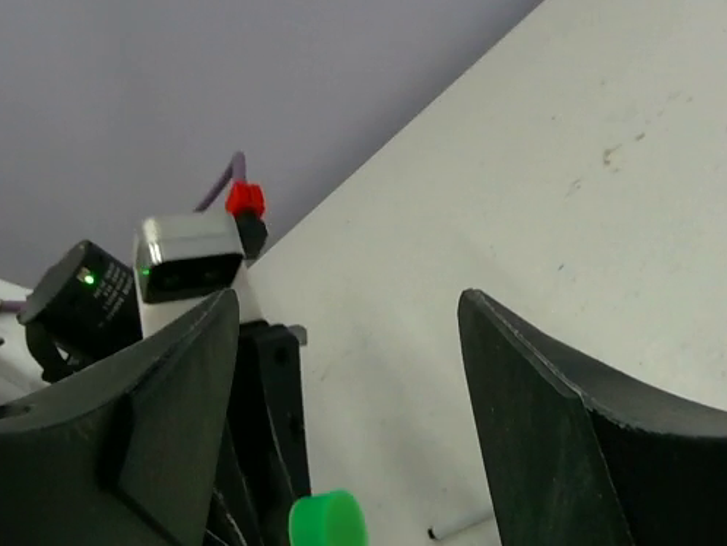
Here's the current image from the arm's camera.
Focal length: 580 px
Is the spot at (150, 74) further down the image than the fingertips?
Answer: no
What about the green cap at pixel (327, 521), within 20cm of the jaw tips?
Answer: yes
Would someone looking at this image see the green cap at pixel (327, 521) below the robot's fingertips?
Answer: yes
